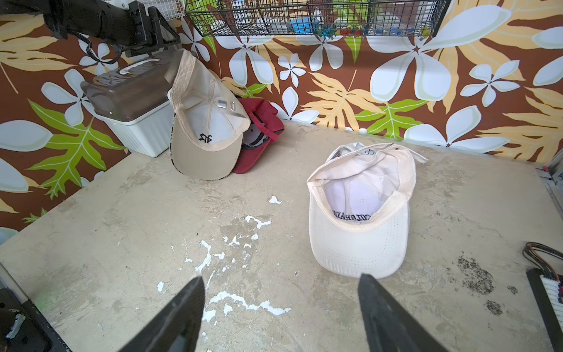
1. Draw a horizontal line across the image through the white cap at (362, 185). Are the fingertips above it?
No.
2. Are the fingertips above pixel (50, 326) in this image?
Yes.
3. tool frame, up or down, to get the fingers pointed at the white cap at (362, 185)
You'd move down.
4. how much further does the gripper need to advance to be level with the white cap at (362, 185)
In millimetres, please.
338 millimetres forward.
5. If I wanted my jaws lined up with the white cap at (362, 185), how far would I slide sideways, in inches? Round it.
About 7 inches right.
